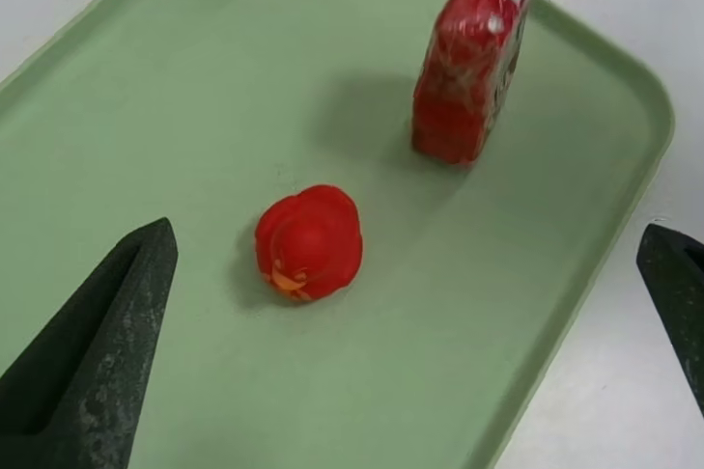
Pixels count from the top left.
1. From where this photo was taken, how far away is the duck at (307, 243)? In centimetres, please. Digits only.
24
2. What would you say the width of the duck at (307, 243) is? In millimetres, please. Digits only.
45
